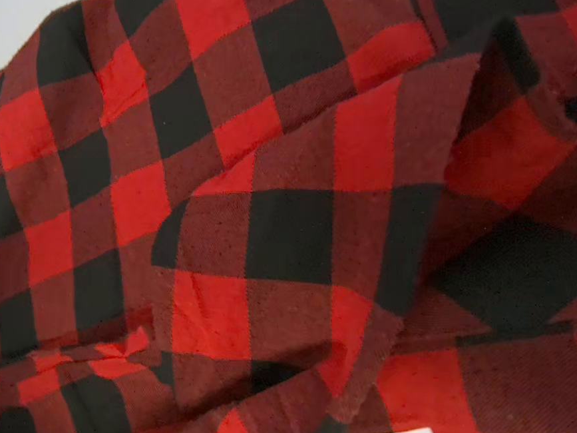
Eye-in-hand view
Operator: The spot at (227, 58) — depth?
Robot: Somewhere near 260 millimeters.
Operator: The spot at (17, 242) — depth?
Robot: Somewhere near 297 millimeters.
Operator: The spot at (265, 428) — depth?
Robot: Somewhere near 180 millimeters.
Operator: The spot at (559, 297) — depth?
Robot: Somewhere near 162 millimeters.
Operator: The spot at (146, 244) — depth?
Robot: Somewhere near 268 millimeters.
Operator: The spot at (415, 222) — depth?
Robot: Somewhere near 159 millimeters.
